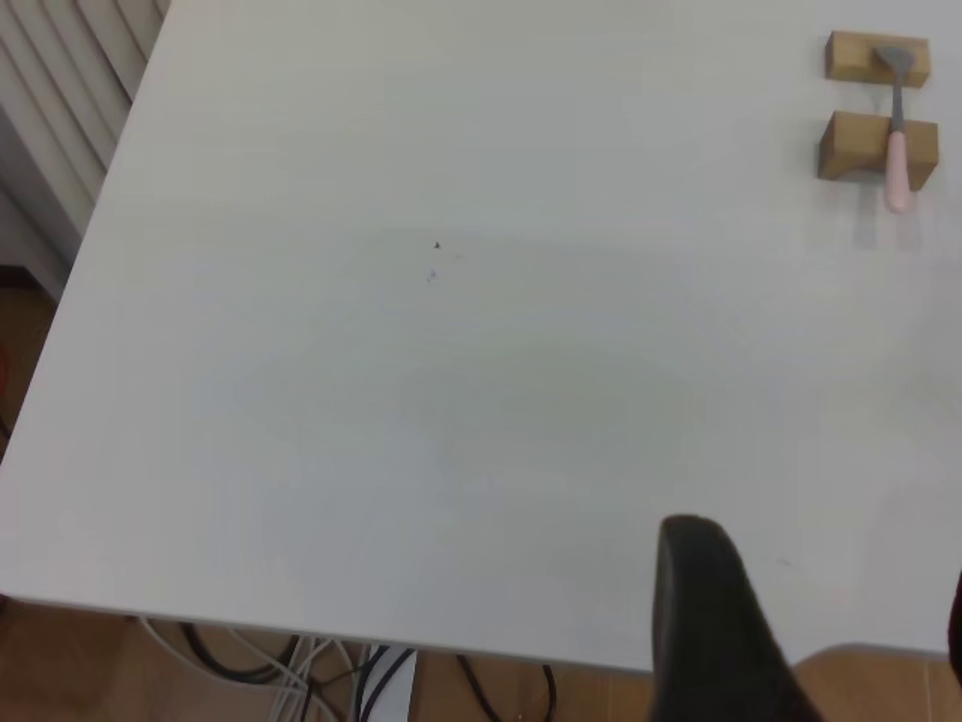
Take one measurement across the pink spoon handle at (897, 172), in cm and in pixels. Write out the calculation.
Actual span ~ 4.8 cm
Endpoints: (897, 131), (897, 212)
Span in the image = 212 - 131 = 81 px
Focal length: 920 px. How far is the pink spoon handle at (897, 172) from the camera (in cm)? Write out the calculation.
Distance = focal length * actual span / span in the image = 920 * 4.8 / 81 = 54.5 cm
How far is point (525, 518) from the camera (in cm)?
48.0
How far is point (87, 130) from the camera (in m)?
0.796
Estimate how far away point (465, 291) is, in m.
0.541
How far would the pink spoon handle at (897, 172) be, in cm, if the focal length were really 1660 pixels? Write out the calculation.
Distance = focal length * actual span / span in the image = 1660 * 4.8 / 81 = 98.4 cm
